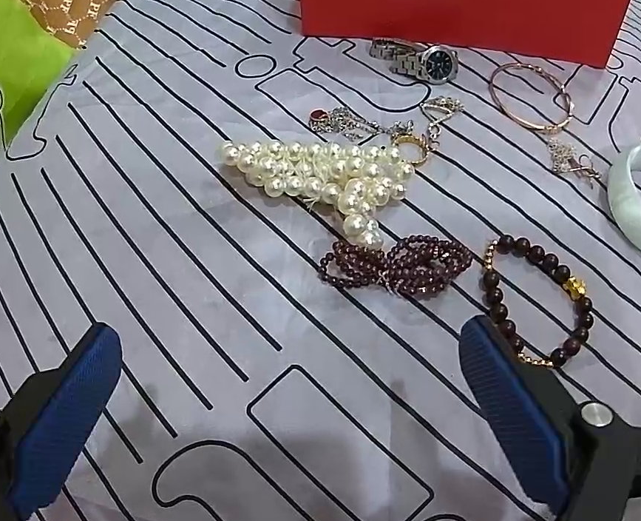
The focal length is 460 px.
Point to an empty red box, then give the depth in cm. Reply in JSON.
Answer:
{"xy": [456, 2], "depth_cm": 24.5}

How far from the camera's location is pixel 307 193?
0.210m

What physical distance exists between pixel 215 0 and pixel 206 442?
317 millimetres

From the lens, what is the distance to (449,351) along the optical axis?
183 mm

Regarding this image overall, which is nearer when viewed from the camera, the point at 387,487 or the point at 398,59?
the point at 387,487

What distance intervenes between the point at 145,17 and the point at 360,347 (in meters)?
0.298

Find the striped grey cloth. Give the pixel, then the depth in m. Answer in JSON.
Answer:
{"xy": [211, 343], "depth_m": 0.187}

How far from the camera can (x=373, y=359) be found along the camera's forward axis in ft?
0.600

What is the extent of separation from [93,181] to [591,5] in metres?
0.329

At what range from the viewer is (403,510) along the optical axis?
15.2 centimetres

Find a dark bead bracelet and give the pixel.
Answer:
(538, 300)

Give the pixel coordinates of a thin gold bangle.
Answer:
[530,98]

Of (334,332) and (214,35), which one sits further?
(214,35)

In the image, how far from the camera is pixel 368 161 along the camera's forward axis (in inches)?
7.94

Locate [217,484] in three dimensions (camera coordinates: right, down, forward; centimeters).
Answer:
(-3.7, 8.8, 15.8)

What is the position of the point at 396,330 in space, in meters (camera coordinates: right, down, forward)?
(0.032, 0.030, 0.189)

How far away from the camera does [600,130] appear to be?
239mm

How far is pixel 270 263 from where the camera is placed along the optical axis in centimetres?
20.5

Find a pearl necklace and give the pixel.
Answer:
[324,175]

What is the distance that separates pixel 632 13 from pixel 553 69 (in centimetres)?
17.1

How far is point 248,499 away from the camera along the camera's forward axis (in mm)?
155

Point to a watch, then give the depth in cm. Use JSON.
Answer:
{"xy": [424, 58], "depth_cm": 25.1}

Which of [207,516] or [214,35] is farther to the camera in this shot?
[214,35]
